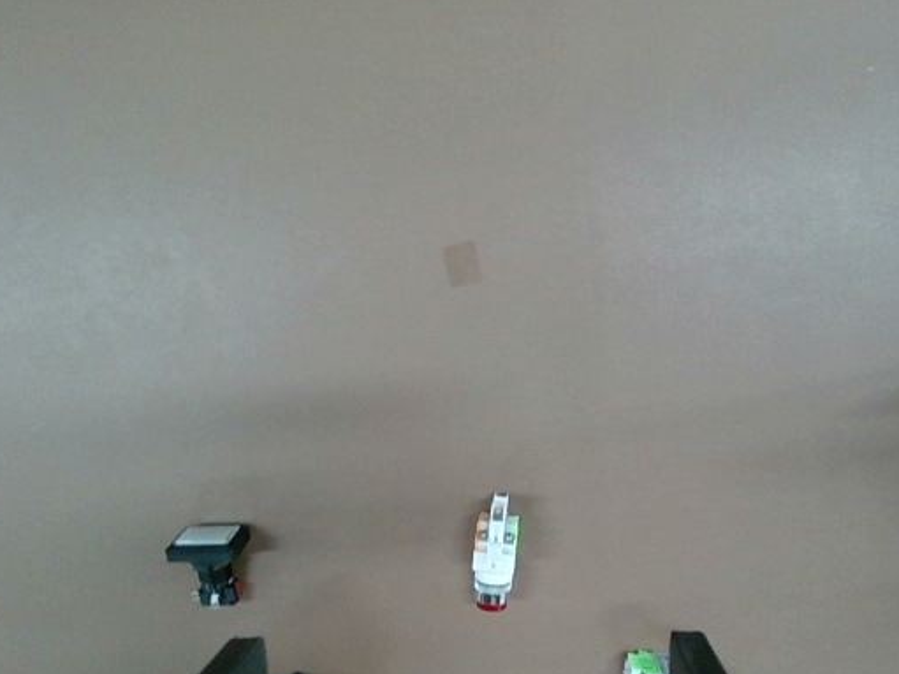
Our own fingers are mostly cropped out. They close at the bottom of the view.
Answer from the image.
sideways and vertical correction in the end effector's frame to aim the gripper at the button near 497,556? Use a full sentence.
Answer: To line the gripper up with the button near 497,556 in its own frame, it should move 0.004 metres left and 0.082 metres down.
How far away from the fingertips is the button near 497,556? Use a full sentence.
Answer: The button near 497,556 lies roughly 0.326 metres from the fingertips.
